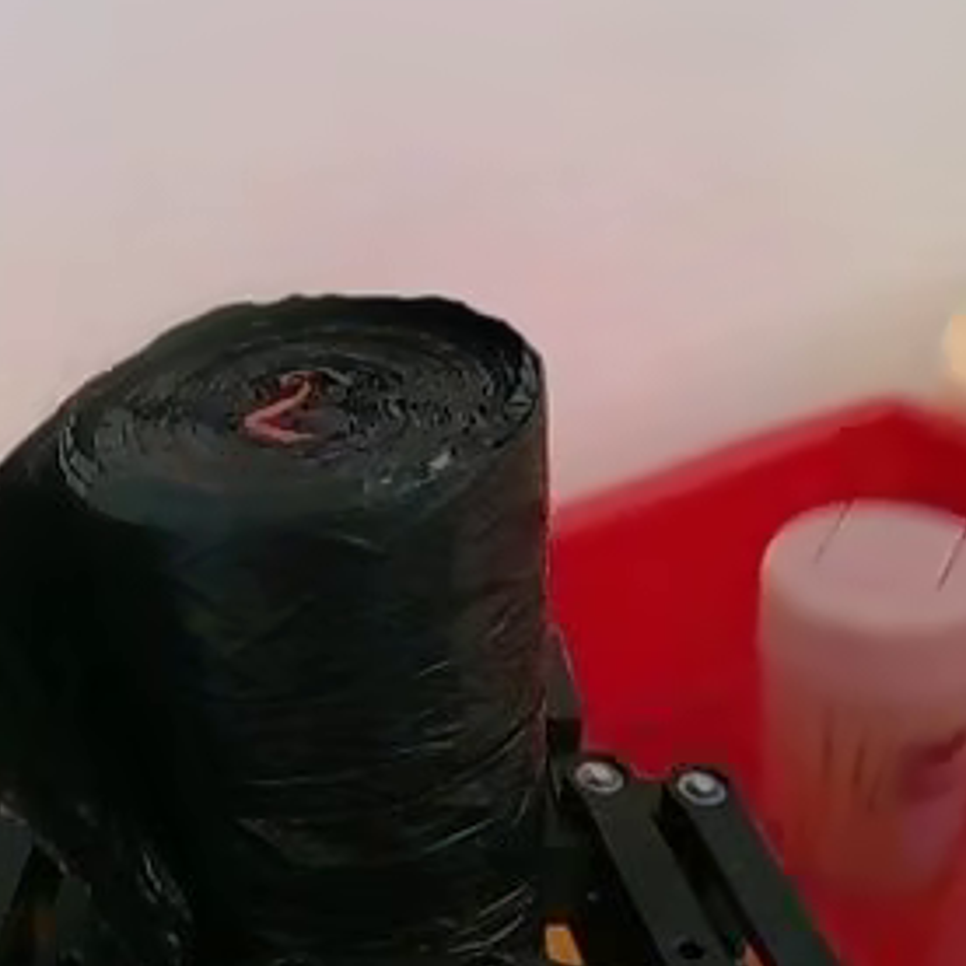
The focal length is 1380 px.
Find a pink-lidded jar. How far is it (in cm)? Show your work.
Location: (883, 593)
Edge pixels: (844, 888), (892, 506)
Apparent span = √((892 - 844)² + (888 - 506)²) = 385 px
Real span ≈ 8.1 cm
Distance = focal length · real span / apparent span = 1380 · 8.1 / 385 = 29.0 cm
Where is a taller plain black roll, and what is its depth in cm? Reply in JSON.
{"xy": [285, 722], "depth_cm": 11.5}
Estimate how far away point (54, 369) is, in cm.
35.9
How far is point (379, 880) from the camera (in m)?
0.125
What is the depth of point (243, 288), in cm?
37.6
